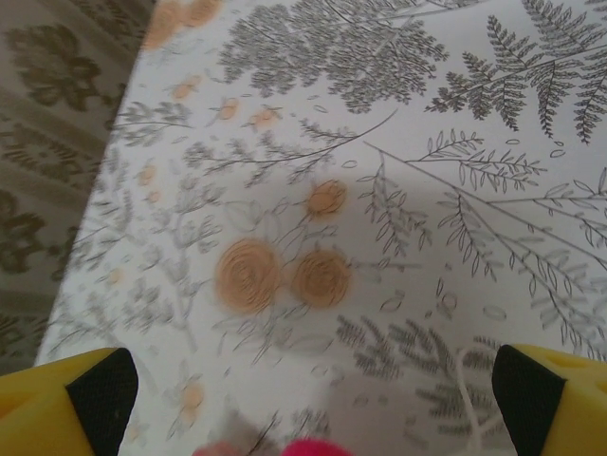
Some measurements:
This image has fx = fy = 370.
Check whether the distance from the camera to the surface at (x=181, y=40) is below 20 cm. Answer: nope
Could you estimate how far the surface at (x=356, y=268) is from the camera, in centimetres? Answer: 16.7 cm
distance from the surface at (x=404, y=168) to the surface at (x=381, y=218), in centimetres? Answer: 2.6 cm
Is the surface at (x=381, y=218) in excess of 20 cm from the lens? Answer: nope
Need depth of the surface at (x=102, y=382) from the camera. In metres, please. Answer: 0.081 m
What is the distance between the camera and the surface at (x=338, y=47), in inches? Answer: 8.1 in
